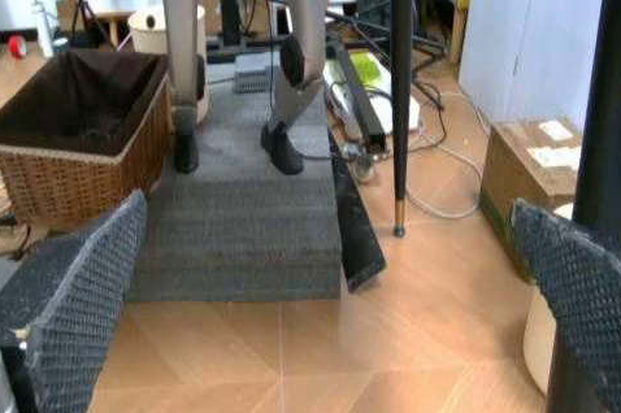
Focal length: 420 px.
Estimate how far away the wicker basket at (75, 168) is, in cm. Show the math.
Actual size: about 45.2 cm
Opposite edges: (9, 194), (167, 133)
Size in the image = sqrt((167 - 9)^2 + (194 - 133)^2) = 169 px
Depth = focal length * actual size / size in the image = 420 * 45.2 / 169 = 112.3 cm
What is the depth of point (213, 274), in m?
1.079
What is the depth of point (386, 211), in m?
1.369
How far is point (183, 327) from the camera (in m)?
1.059
